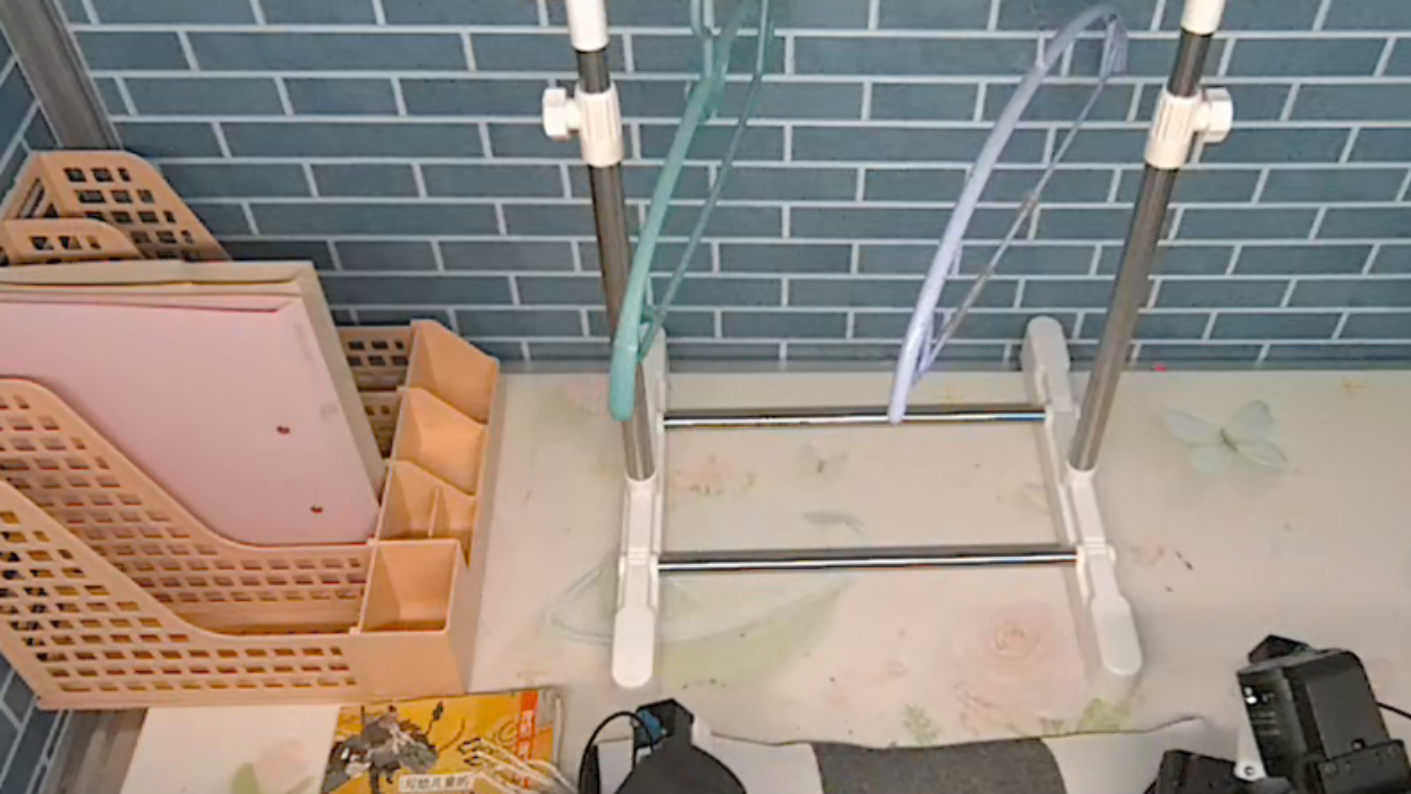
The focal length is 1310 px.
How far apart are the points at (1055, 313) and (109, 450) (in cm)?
79.6
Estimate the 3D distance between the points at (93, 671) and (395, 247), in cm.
43.2
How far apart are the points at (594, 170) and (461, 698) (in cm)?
41.4
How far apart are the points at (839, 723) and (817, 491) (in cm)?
23.2
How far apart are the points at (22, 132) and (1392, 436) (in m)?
1.183
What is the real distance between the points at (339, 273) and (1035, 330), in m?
0.636
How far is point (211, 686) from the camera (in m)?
0.986
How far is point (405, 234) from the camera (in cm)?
114.8
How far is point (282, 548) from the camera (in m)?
1.001
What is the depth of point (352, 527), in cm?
99.0
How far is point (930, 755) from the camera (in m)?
0.969
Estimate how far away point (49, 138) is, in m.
1.028
